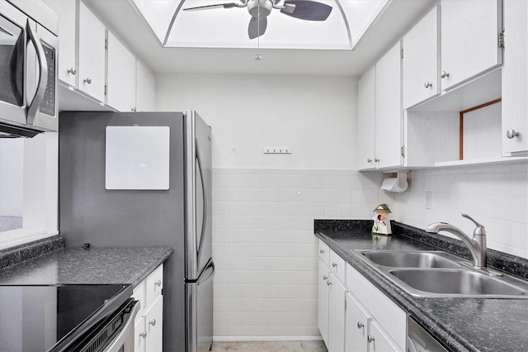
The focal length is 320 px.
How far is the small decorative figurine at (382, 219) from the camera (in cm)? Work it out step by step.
Endpoints: (384, 203), (381, 235)
Real size ≈ 25.7 cm
Size in the image = √((384 - 381)² + (235 - 203)²) = 32 px
Depth = focal length · real size / size in the image = 320 · 25.7 / 32 = 257.0 cm
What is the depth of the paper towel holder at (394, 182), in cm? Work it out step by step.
Endpoints: (380, 185), (408, 185)
Real size ≈ 22.1 cm
Size in the image = 408 - 380 = 28 px
Depth = focal length · real size / size in the image = 320 · 22.1 / 28 = 252.6 cm
